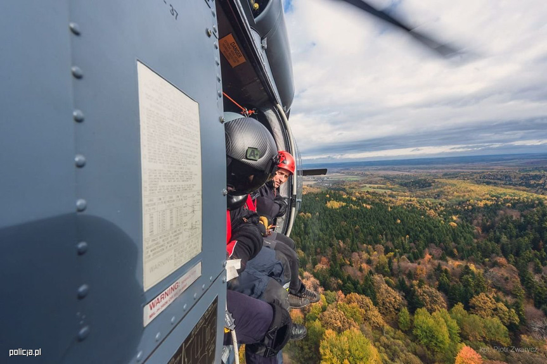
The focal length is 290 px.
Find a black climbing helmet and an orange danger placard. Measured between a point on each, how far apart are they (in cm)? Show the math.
Black climbing helmet: pixel (248, 154), depth ≈ 97.1 cm
Orange danger placard: pixel (231, 50), depth ≈ 104.3 cm
Offset in the image plane ≈ 38.5 cm
Depth offset = 104.3 - 97.1 = 7.2 cm
Straight-line distance = √(offset in the image plane² + depth offset²) = √(38.5² + 7.2²) = 39.2 cm
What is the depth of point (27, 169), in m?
0.342
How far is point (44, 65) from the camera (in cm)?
35.1
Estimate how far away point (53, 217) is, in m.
0.354
